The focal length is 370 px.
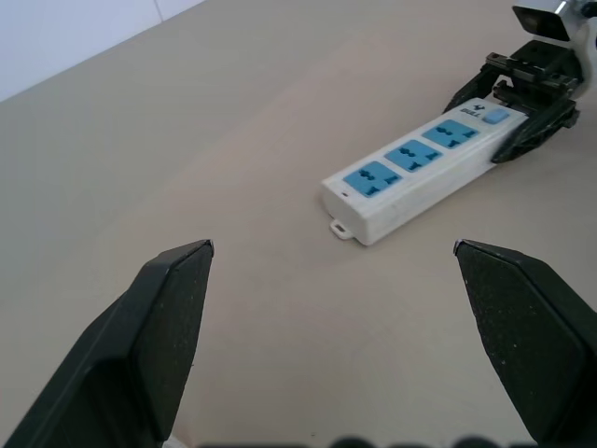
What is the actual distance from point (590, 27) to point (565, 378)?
0.327 meters

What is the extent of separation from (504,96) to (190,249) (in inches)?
13.19

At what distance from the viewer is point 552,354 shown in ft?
0.210

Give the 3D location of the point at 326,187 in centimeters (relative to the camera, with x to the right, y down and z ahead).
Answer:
(2.1, -2.9, 28.4)

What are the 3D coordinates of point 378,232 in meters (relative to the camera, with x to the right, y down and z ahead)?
(0.058, 0.006, 0.268)

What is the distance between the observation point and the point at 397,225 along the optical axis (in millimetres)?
275

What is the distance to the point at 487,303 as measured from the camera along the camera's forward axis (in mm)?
86

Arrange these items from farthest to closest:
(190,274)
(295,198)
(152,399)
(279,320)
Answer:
(295,198), (279,320), (190,274), (152,399)

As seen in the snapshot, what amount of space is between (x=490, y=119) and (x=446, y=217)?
90 mm

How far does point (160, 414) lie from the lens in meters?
0.067

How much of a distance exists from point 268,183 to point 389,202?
129 millimetres

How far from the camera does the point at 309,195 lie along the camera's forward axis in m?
0.323

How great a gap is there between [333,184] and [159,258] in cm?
21.3

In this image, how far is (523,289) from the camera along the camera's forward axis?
0.072 metres

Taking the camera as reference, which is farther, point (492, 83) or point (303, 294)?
point (492, 83)

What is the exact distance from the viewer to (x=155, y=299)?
0.216ft

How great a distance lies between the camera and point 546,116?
0.284 metres

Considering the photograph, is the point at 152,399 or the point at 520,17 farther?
the point at 520,17

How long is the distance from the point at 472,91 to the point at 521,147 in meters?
0.073

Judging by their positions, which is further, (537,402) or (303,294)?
(303,294)

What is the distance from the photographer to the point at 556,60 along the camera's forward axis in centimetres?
28.6

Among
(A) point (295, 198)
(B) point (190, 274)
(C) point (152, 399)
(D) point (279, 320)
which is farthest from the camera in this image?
(A) point (295, 198)

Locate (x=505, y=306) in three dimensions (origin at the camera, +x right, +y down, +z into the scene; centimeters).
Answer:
(4.5, 1.8, 7.9)
